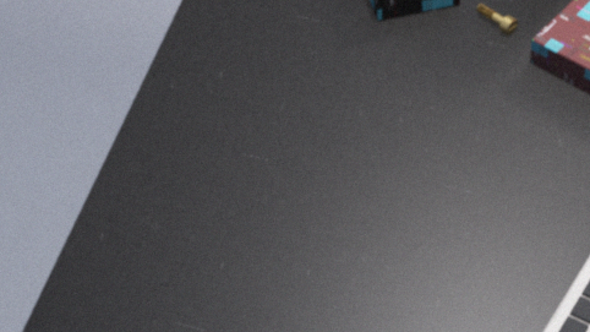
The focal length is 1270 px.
| the bolt near [503, 22] depth value (cm) | 105.1 |
| pixel [476, 92] depth (from camera) (cm) | 102.1 |
| pixel [318, 131] depth (from camera) (cm) | 100.7 |
| pixel [582, 43] depth (cm) | 100.8 |
